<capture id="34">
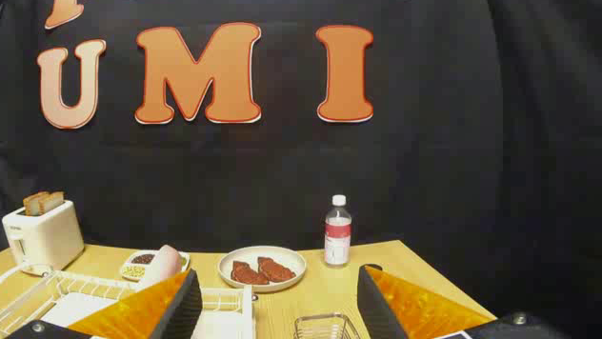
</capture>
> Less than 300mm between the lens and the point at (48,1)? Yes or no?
No
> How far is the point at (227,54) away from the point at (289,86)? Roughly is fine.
The point at (227,54) and the point at (289,86) sit about 187mm from each other.
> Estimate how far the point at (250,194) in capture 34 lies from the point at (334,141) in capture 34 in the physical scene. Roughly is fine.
Measured point to point, the point at (334,141) in capture 34 and the point at (250,194) in capture 34 are 271mm apart.
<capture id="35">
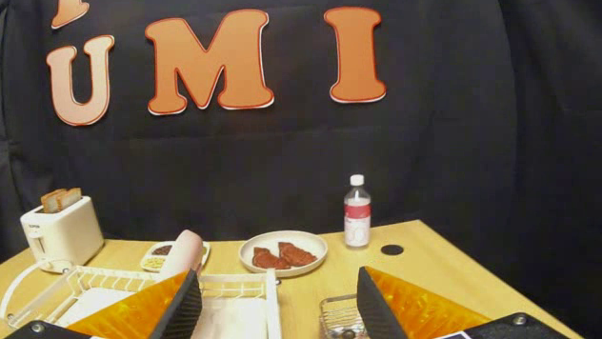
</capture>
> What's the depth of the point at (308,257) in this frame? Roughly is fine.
From the lens, the point at (308,257) is about 636mm away.
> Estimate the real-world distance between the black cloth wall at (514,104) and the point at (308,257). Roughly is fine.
The distance from the black cloth wall at (514,104) to the point at (308,257) is 783mm.
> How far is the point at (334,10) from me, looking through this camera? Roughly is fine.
The point at (334,10) is at a depth of 724mm.
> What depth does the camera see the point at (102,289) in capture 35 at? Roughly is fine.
The distance between the lens and the point at (102,289) in capture 35 is 472mm.
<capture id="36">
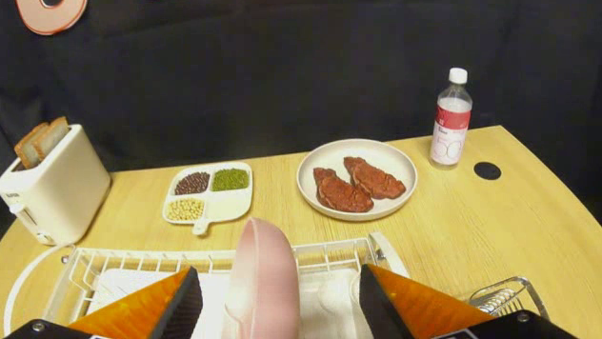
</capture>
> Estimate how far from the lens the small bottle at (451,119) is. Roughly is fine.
Relative to the camera, the small bottle at (451,119) sits at a depth of 449mm.
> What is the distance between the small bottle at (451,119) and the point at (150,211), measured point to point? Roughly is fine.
The vector from the small bottle at (451,119) to the point at (150,211) has a length of 525mm.
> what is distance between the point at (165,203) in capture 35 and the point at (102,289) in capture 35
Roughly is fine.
The point at (165,203) in capture 35 and the point at (102,289) in capture 35 sit about 374mm from each other.
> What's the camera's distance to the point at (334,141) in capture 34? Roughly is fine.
The distance between the lens and the point at (334,141) in capture 34 is 801mm.
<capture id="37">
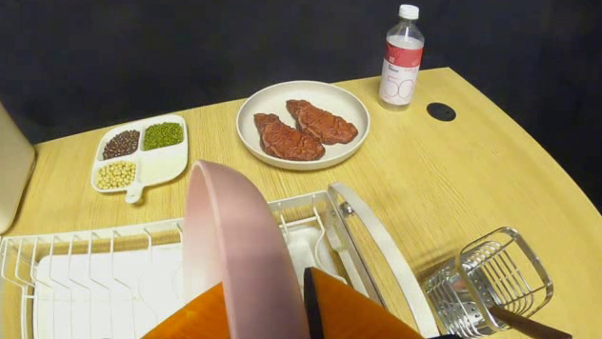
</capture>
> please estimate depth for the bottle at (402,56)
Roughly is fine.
The bottle at (402,56) appears at a camera distance of 413mm.
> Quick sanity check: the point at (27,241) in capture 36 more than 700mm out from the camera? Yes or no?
No
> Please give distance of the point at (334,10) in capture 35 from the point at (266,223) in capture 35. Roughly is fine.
The direct distance between the point at (334,10) in capture 35 and the point at (266,223) in capture 35 works out to 682mm.
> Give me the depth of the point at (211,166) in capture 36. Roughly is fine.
Relative to the camera, the point at (211,166) in capture 36 sits at a depth of 574mm.
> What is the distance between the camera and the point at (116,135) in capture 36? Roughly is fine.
Measured from the camera, the point at (116,135) in capture 36 is 649mm away.
